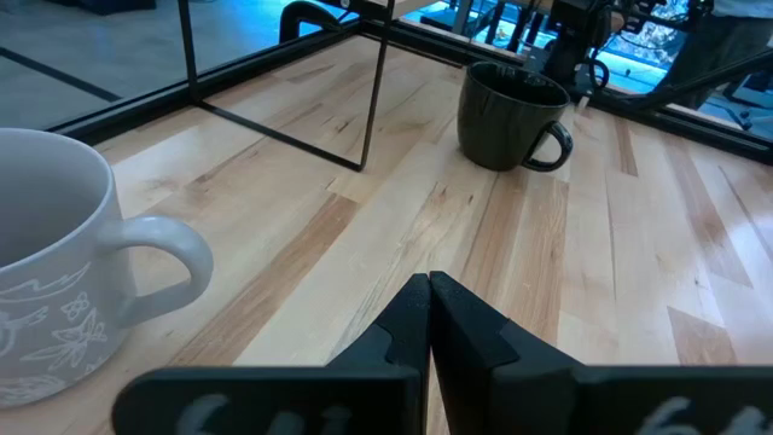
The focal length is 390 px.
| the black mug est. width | 0.10 m |
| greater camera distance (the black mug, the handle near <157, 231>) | the black mug |
